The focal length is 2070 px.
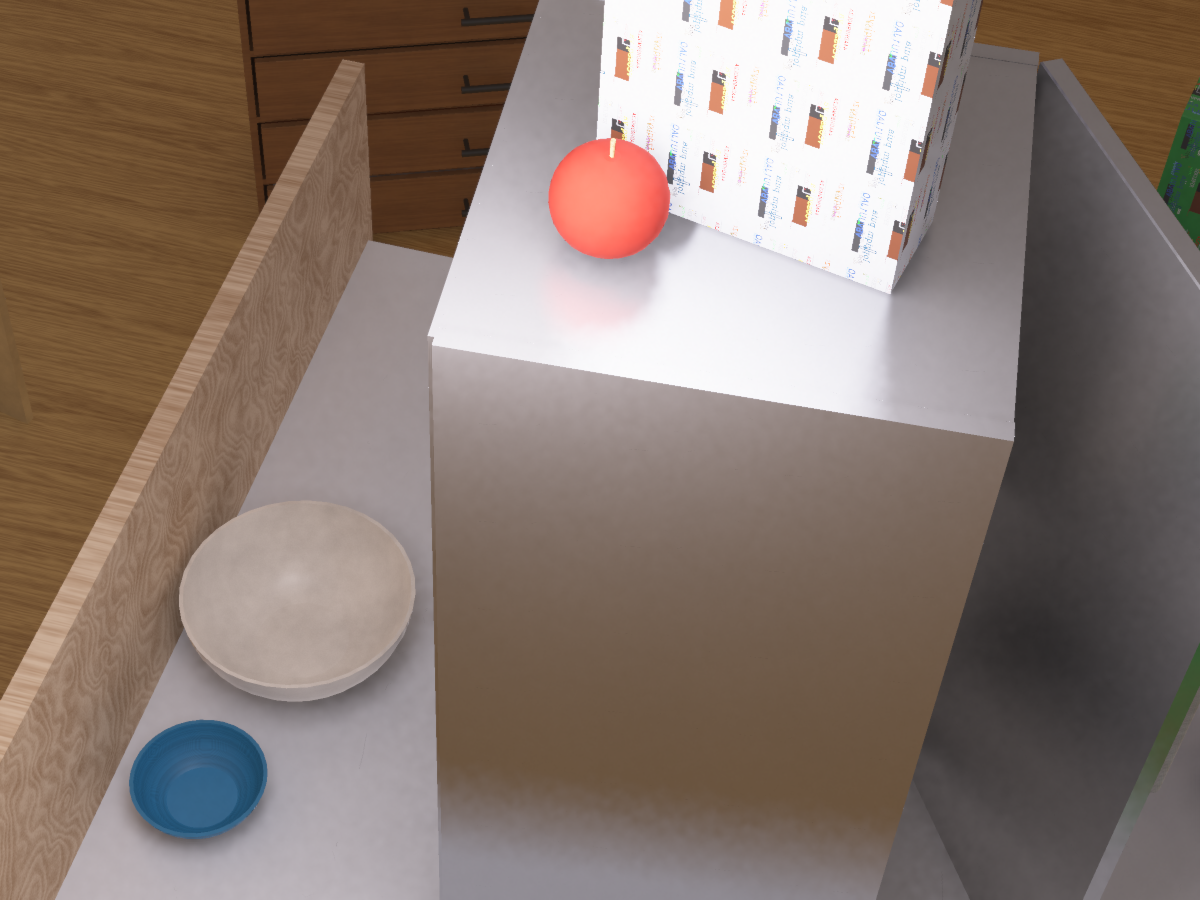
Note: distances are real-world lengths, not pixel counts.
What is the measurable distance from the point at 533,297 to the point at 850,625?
249 millimetres

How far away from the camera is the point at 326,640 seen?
1.647 meters

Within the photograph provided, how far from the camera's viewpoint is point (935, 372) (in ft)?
3.273

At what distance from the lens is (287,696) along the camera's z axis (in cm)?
155.1

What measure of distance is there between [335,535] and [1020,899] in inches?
23.95

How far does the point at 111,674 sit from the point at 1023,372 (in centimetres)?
69.4

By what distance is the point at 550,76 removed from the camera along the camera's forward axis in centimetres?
113.1

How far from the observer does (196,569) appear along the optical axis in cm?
161.8

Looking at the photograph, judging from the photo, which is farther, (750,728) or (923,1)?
(750,728)

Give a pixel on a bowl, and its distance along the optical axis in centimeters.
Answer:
(297, 599), 167.1 centimeters

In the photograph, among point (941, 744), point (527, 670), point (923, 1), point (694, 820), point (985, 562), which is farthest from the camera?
point (941, 744)

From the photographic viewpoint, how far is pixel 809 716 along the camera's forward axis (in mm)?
1165

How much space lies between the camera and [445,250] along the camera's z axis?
3268 mm

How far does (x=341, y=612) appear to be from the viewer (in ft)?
5.460

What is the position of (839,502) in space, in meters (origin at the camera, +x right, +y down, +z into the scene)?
(0.119, 0.026, 1.024)

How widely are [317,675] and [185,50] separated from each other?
85.81 inches

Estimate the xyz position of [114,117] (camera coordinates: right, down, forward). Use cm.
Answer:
(-80.8, -55.3, 343.9)

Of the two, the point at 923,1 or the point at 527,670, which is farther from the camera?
the point at 527,670
